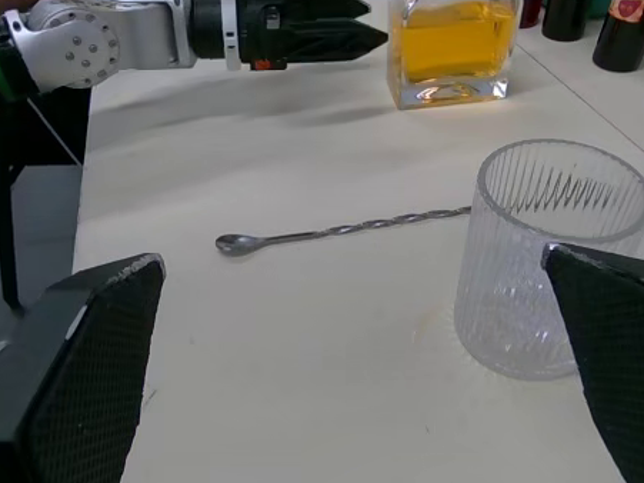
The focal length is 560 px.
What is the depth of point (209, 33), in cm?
40.6
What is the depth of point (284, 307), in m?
0.31
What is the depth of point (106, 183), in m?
0.40
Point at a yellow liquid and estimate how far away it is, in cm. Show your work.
Position in the image: (461, 37)
Edges: (398, 44), (511, 36)
Span in pixels = √((511 − 398)² + (44 − 36)²) = 113 px
True span ≈ 8.5 cm
Depth = focal length × true span ÷ span in pixels = 560 × 8.5 ÷ 113 = 42.1 cm
